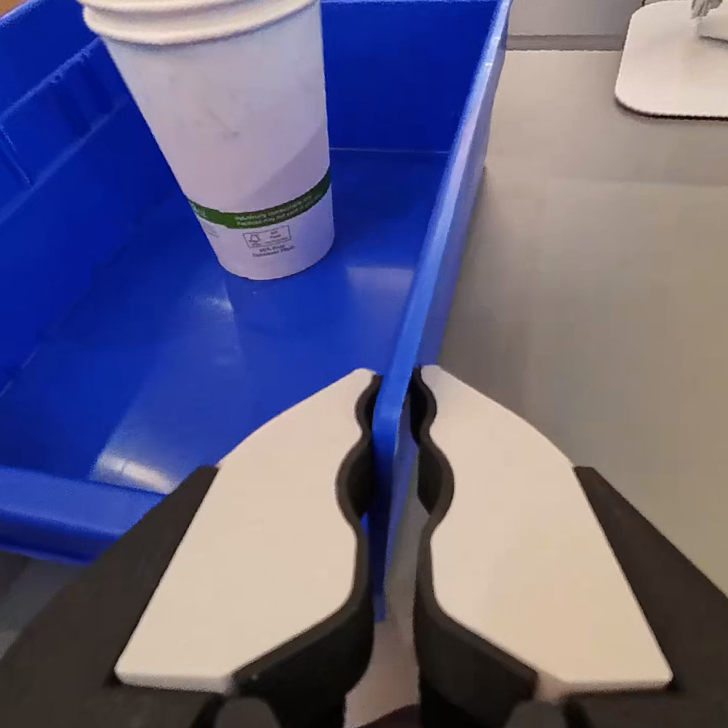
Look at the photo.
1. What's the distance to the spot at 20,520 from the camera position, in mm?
147 millimetres
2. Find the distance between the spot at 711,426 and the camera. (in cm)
19.8 centimetres
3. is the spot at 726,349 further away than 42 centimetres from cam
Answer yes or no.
No
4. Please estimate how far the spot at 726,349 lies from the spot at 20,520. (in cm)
25.3 centimetres
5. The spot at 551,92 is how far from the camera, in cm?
38.2 centimetres
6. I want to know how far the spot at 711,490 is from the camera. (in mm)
181 millimetres
